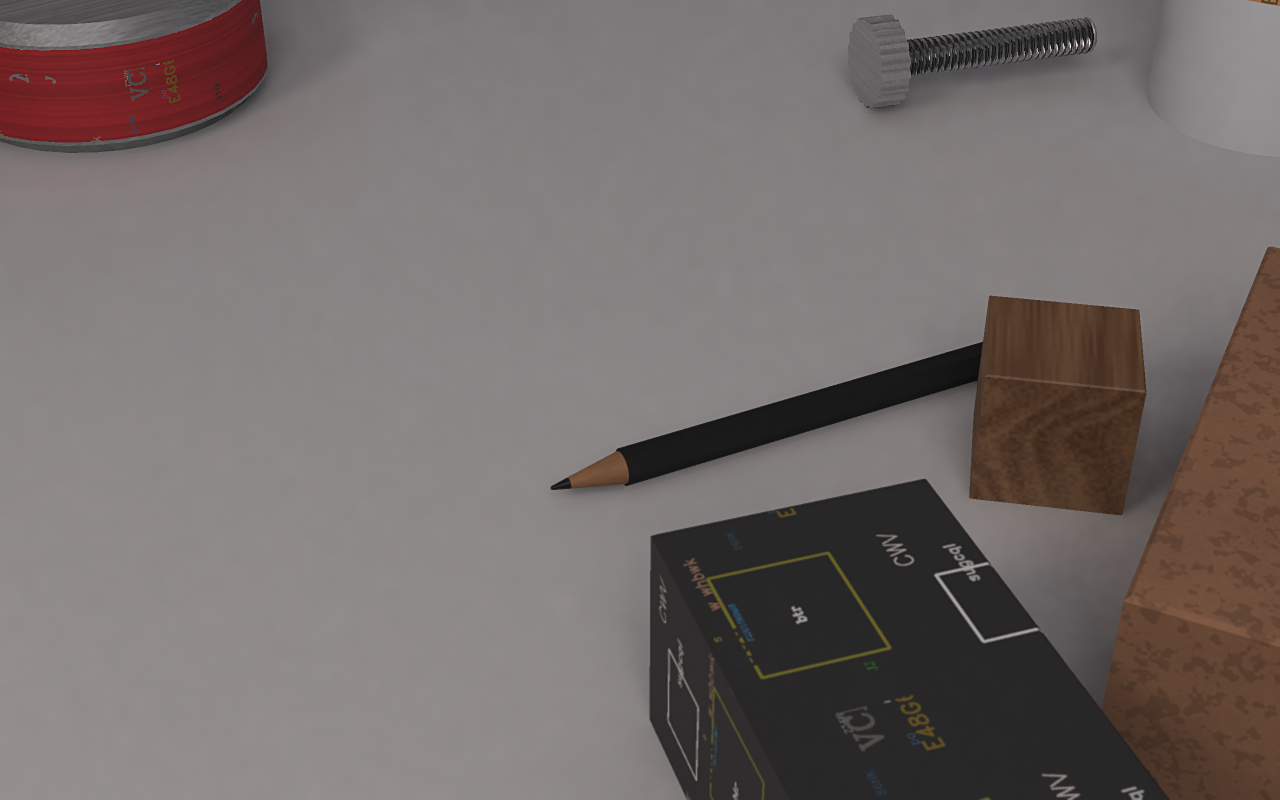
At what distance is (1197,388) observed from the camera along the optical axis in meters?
0.37

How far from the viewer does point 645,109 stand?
0.48 metres

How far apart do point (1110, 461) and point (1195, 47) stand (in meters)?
0.17

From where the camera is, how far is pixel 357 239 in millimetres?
423

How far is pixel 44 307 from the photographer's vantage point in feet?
1.30

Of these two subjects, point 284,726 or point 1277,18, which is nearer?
point 284,726

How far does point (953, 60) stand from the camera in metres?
0.48

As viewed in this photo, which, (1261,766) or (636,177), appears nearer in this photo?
(1261,766)

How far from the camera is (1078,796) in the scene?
226mm

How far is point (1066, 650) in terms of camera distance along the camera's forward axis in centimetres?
30.6

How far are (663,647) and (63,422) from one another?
0.500ft

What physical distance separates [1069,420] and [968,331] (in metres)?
0.07

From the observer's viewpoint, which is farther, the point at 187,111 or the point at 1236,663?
the point at 187,111

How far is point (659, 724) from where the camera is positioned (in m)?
0.29

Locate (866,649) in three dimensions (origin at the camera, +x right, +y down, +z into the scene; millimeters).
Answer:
(31, 35, 248)

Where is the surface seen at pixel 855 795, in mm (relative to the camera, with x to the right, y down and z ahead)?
(27, 50, 226)

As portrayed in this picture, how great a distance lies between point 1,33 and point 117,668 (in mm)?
206
